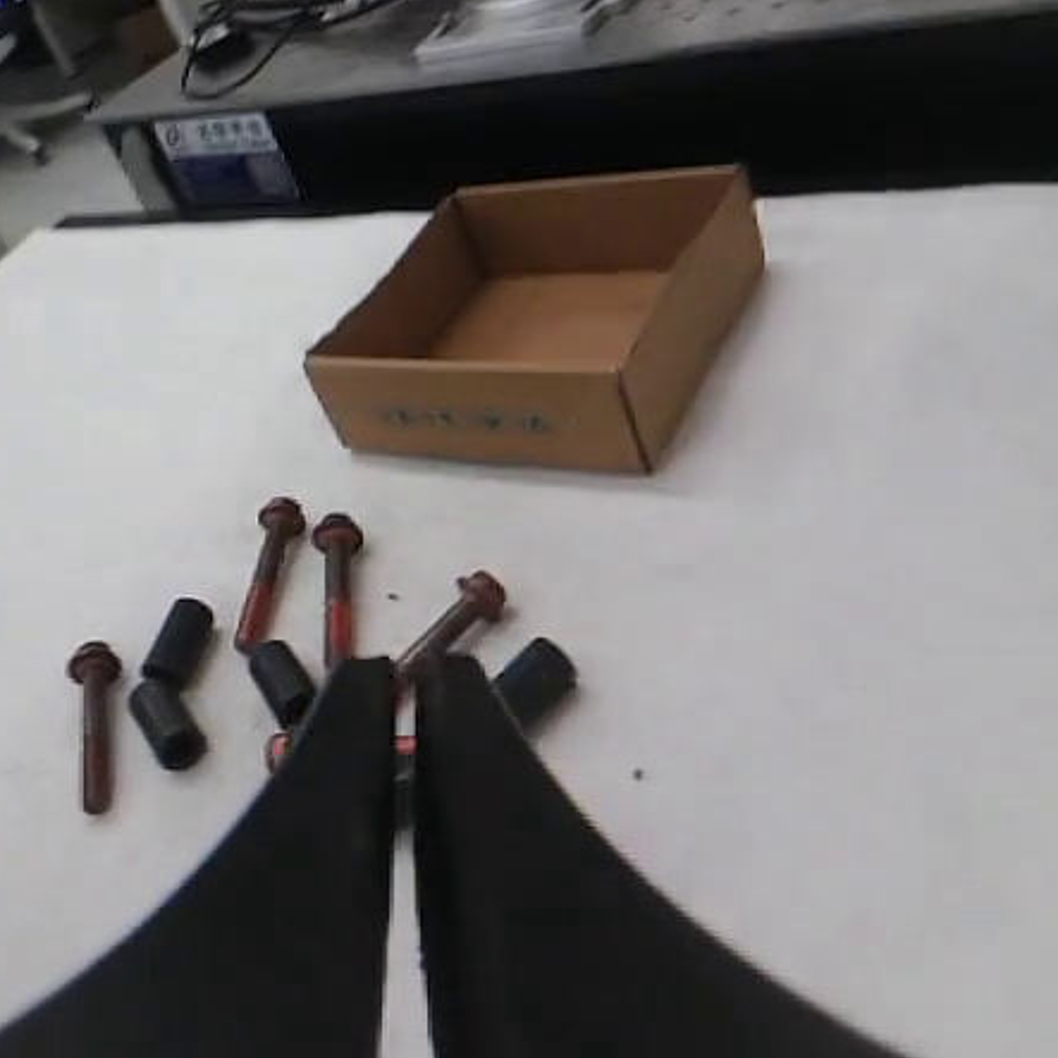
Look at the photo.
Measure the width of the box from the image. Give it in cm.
~18.2 cm
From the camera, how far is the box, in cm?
~45.6 cm
